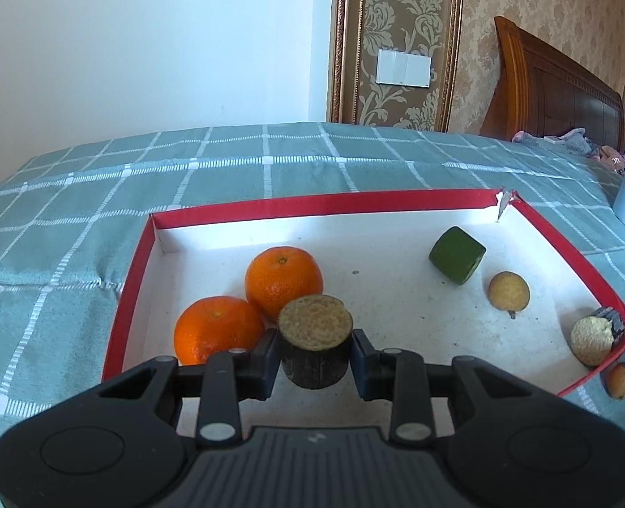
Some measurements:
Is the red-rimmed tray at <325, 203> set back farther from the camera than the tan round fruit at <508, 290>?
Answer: yes
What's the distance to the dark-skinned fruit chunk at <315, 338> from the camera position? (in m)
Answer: The camera is 0.133 m from the dark-skinned fruit chunk at <315, 338>.
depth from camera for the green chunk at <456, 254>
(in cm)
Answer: The camera is 21.4 cm from the green chunk at <456, 254>.
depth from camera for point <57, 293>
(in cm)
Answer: About 19.3 cm.
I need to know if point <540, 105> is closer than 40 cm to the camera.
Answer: no
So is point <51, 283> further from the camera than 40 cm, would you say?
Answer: no
